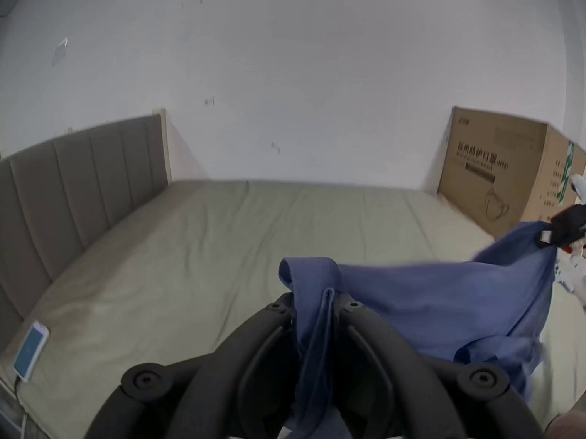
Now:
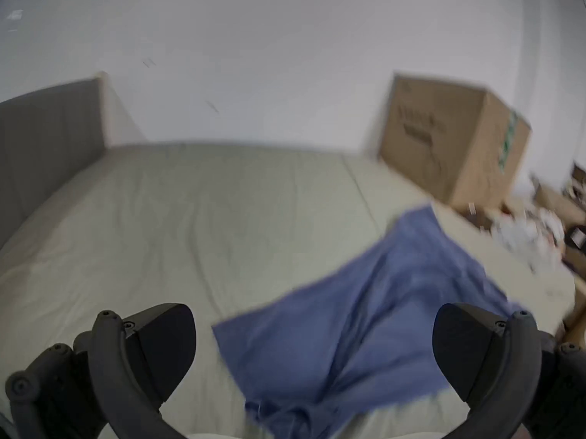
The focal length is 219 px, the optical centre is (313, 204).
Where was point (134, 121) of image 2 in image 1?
[196, 157]
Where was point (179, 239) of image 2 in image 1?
[252, 293]
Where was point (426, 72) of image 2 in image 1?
[481, 101]
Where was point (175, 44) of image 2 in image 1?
[233, 83]
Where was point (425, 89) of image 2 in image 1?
[484, 122]
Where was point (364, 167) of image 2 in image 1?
[426, 205]
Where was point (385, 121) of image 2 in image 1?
[445, 155]
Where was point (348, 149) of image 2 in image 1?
[409, 188]
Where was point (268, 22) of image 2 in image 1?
[324, 59]
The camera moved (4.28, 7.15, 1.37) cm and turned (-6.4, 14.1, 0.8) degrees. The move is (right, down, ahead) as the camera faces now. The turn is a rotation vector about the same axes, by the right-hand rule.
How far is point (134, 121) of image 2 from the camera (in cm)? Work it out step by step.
In image 1: (196, 157)
Lens distortion: too large to triangulate
Depth ≈ 78.4 cm
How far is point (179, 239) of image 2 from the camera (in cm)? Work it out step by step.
In image 1: (252, 293)
Lens distortion: too large to triangulate
Depth ≈ 38.3 cm
